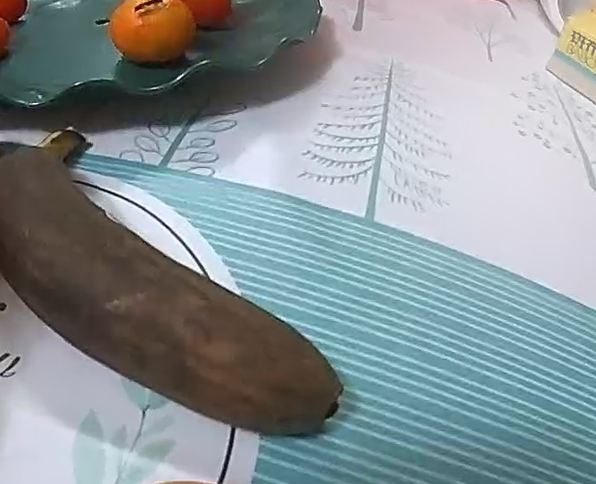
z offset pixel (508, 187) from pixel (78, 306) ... 109 mm
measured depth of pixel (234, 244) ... 183 mm
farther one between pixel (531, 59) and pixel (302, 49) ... pixel (531, 59)
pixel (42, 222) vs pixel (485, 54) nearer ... pixel (42, 222)
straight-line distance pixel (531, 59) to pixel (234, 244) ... 306 mm
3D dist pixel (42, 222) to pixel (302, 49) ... 206 mm
